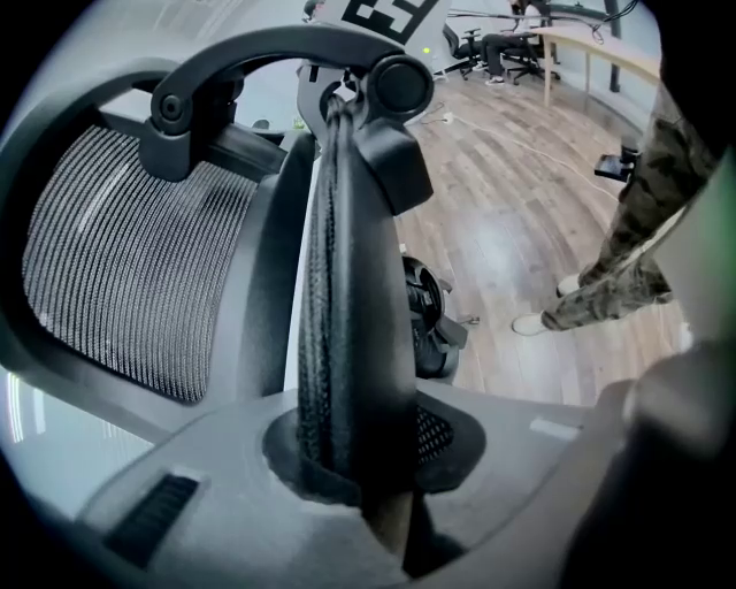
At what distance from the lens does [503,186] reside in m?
0.884

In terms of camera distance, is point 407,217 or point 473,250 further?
point 407,217

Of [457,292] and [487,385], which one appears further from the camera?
[457,292]

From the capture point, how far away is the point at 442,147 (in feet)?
4.012

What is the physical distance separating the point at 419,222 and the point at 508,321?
0.883 metres

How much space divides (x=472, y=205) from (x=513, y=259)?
0.462 metres

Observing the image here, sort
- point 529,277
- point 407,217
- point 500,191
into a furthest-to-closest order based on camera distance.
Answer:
point 407,217 > point 500,191 > point 529,277

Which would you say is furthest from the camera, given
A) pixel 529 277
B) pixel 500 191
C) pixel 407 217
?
pixel 407 217

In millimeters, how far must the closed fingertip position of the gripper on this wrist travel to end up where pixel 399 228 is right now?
1327

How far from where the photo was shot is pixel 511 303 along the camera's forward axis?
0.772 m

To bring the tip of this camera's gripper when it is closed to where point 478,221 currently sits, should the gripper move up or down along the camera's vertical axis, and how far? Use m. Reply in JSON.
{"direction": "up", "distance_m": 0.511}

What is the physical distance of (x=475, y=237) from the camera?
952 millimetres

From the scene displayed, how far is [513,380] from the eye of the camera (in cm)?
67.6

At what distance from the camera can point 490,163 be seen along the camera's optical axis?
953 millimetres

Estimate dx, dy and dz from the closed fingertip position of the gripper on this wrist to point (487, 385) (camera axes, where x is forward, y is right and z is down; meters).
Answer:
(0.637, 0.607, 0.434)

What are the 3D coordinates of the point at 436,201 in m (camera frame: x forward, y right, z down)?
(1.158, 0.496, -0.681)

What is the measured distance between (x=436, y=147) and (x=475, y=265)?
3.996 ft

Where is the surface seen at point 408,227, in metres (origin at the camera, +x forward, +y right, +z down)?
(1.248, 0.296, -0.501)

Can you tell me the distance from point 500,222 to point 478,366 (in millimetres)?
855

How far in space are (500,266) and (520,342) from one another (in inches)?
16.71

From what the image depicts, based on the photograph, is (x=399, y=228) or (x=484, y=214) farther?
(x=399, y=228)

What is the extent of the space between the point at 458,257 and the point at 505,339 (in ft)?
1.802

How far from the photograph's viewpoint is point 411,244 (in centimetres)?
120.6

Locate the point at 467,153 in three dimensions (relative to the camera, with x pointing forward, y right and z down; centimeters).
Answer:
(107.6, 79.6, -114.1)

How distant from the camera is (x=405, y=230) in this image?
1258 mm

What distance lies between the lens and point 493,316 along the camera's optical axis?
0.813 meters
